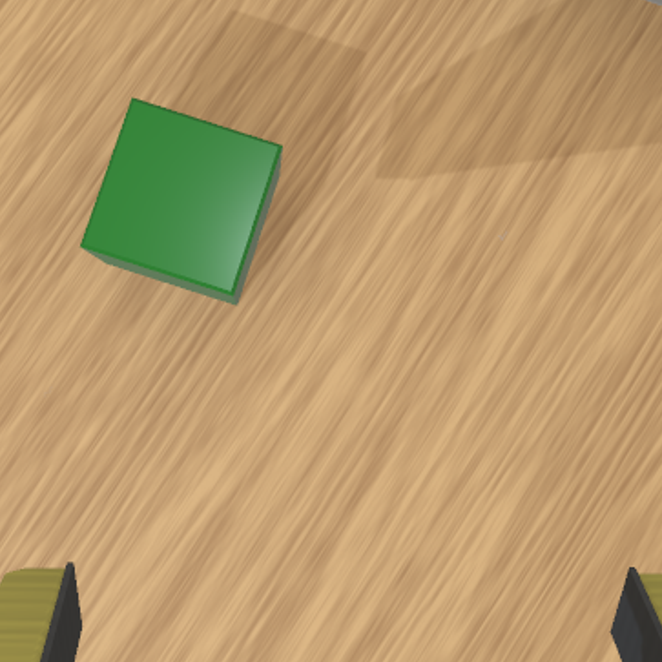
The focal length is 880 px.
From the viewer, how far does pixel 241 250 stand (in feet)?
0.54

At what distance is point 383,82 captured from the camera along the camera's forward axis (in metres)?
0.20

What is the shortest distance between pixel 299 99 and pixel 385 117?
2.0 cm

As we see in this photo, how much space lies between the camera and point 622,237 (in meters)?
0.20

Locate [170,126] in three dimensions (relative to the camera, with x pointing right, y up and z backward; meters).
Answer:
(-0.031, 0.039, -0.165)

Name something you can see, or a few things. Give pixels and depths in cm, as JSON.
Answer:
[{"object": "block", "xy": [183, 201], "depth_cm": 16.5}]

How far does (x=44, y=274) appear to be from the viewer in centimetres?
19.3

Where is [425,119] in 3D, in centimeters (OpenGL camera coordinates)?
(2.2, 4.9, -20.1)

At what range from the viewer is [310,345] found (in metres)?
0.20

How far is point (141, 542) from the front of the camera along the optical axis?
19.2 centimetres

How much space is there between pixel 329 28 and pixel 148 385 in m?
0.09

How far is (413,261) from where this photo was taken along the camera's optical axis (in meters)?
0.20

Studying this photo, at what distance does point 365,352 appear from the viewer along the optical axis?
0.649ft
